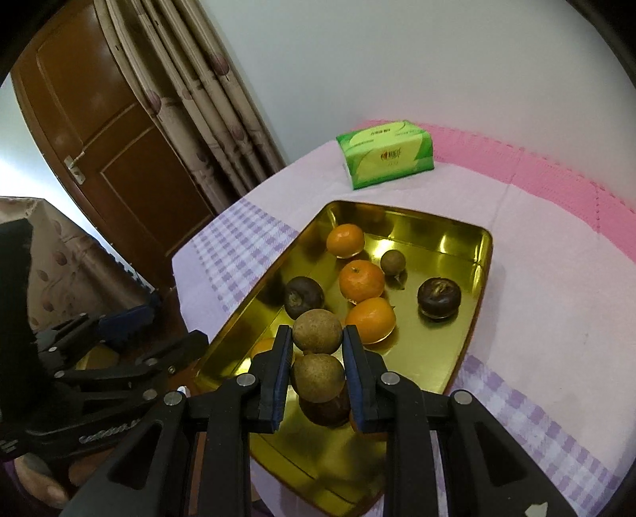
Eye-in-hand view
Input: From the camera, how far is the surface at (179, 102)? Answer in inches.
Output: Somewhere near 29.9 inches.
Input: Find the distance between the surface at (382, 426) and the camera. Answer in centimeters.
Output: Around 6.6 centimeters.
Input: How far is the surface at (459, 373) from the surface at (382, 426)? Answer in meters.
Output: Approximately 0.126 meters.
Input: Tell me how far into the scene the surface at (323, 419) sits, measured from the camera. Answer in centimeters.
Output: Its depth is about 14.6 centimeters.
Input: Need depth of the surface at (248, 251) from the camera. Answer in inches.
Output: I'd say 13.4 inches.
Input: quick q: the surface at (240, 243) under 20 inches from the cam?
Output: yes
